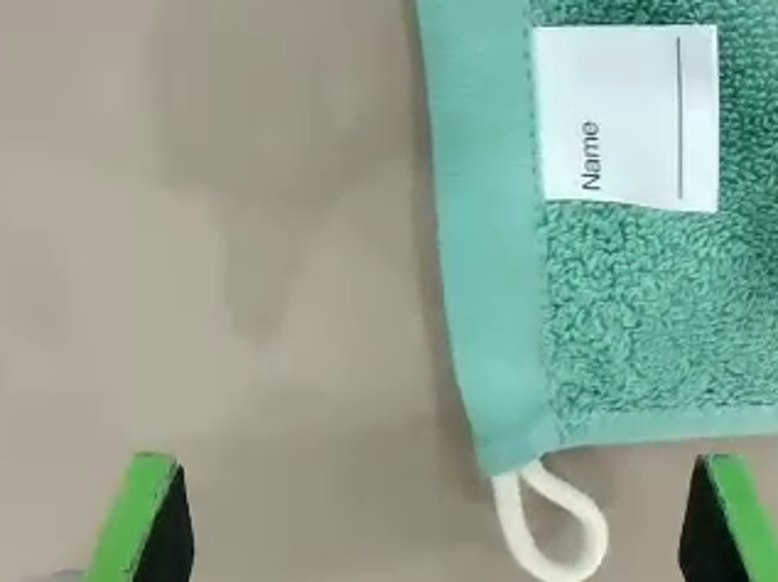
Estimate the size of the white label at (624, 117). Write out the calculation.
True size ≈ 3.0 cm
Edges: (538, 117), (717, 117)
Apparent size = 717 - 538 = 179 px
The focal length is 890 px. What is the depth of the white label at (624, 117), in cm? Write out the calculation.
Depth = focal length × true size / apparent size = 890 × 3.0 / 179 = 14.9 cm
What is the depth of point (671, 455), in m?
0.18
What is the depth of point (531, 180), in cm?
15.4
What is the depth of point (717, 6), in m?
0.14
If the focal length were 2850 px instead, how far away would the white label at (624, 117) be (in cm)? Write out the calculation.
Depth = focal length × true size / apparent size = 2850 × 3.0 / 179 = 47.8 cm
